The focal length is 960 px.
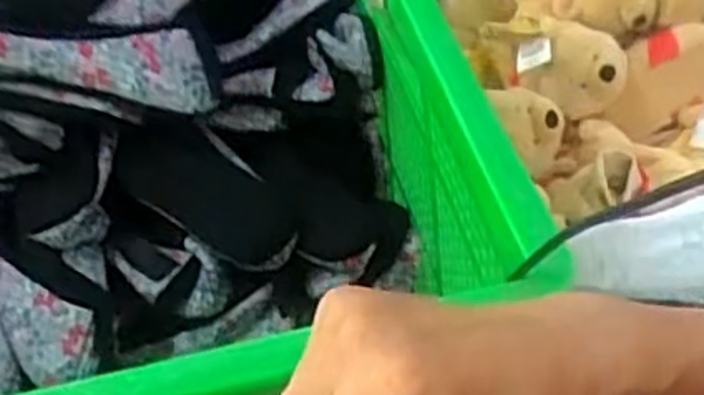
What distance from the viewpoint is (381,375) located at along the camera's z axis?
23.0cm

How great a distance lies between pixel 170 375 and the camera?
446 millimetres

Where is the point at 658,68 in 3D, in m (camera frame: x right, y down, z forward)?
(0.392, -0.165, 1.195)

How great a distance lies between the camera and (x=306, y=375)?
24.8 centimetres

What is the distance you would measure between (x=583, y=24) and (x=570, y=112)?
135mm

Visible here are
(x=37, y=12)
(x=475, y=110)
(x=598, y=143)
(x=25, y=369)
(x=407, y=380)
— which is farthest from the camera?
(x=598, y=143)

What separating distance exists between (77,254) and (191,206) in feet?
0.34

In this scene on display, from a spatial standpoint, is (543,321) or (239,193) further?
(239,193)

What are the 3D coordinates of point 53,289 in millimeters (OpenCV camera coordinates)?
(-235, 73, 783)

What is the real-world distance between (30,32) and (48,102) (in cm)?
6.5

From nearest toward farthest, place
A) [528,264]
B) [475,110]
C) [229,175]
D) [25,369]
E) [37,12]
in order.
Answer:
1. [528,264]
2. [475,110]
3. [25,369]
4. [229,175]
5. [37,12]

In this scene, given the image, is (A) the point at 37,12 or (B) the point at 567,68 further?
(B) the point at 567,68

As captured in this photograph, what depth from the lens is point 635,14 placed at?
122.7cm

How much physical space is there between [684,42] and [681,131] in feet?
0.39

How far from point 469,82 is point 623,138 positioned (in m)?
0.68

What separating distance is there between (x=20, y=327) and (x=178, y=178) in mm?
174

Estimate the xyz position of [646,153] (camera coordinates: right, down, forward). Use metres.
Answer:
(0.345, -0.052, 1.096)

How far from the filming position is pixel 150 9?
3.015 ft

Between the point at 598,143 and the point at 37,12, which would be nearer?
the point at 37,12

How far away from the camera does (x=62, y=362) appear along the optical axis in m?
0.75

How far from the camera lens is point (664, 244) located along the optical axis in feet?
3.40

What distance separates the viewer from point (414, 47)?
2.252 ft

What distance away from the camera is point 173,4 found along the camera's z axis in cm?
91.5
